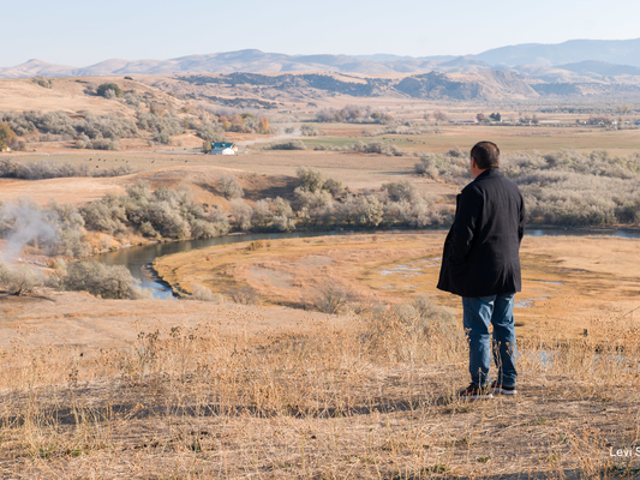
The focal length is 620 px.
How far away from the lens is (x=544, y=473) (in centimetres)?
426

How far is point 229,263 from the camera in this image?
122ft

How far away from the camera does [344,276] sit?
3385cm

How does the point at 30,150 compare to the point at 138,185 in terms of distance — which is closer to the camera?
the point at 138,185

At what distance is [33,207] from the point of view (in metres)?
41.7

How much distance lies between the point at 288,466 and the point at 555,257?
3523 centimetres

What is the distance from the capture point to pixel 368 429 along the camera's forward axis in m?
5.35

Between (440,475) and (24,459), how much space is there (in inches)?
129

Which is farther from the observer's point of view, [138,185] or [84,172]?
[84,172]

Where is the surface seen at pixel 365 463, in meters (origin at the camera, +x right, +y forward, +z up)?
(0.34, 4.62, -1.66)

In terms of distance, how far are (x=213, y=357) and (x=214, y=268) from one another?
28.3m

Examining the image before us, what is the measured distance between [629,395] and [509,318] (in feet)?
4.83

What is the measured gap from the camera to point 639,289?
29.2m

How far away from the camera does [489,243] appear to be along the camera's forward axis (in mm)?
5659

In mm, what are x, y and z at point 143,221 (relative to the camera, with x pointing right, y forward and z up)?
(-13444, 47254, 1417)

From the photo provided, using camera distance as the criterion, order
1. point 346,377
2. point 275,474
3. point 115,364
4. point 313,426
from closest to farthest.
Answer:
1. point 275,474
2. point 313,426
3. point 346,377
4. point 115,364

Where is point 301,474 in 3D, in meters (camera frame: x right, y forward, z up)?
(-0.13, 4.44, -1.68)

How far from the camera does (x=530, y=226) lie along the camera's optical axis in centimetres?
4958

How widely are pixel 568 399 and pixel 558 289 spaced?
2546 cm

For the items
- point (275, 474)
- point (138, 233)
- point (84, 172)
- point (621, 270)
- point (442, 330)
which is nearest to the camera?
point (275, 474)

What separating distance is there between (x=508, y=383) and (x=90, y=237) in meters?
40.2

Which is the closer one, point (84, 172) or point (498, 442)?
point (498, 442)

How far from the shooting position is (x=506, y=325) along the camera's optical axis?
5.93 m
